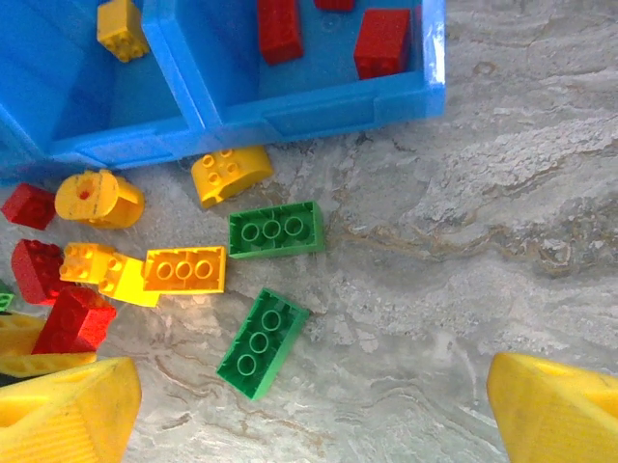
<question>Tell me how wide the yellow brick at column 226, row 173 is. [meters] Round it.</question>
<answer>The yellow brick at column 226, row 173: about 0.03 m.</answer>
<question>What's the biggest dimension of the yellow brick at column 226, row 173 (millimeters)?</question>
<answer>Maybe 59 mm.</answer>
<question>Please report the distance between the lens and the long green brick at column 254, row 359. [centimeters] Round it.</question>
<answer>About 24 cm.</answer>
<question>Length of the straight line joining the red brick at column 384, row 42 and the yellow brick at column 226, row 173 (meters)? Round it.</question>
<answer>It comes to 0.14 m.</answer>
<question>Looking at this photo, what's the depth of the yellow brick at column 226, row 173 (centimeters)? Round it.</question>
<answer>It's about 28 cm away.</answer>
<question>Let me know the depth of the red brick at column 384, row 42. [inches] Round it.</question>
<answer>Roughly 10 in.</answer>
